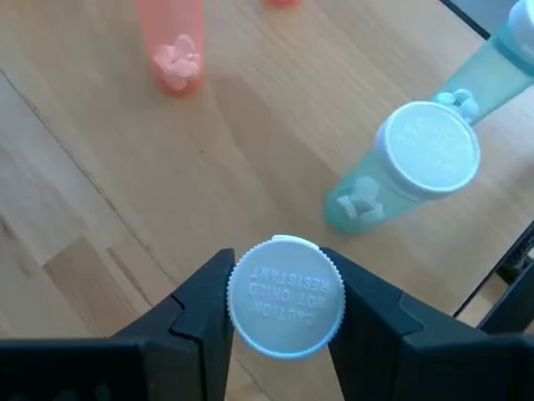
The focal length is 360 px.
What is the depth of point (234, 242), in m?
0.144
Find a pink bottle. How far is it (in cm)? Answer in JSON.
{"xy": [171, 45], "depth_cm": 14.7}
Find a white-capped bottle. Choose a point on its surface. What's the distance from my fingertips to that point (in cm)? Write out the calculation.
Where the fingertips would meet: at (281, 263), depth ≈ 10.9 cm
White-capped bottle: at (286, 295), depth ≈ 7.9 cm
Forward = object depth - fingertip depth = 7.9 - 10.9 = -3.0 cm
Right of the fingertips ≈ -0.2 cm
Down from the fingertips ≈ 0.2 cm
Distance = √(forward² + right² + down²) = √((-3.0)² + (-0.2)² + 0.2²) = 3.0 cm
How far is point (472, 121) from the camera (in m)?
0.164
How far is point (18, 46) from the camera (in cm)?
16.0
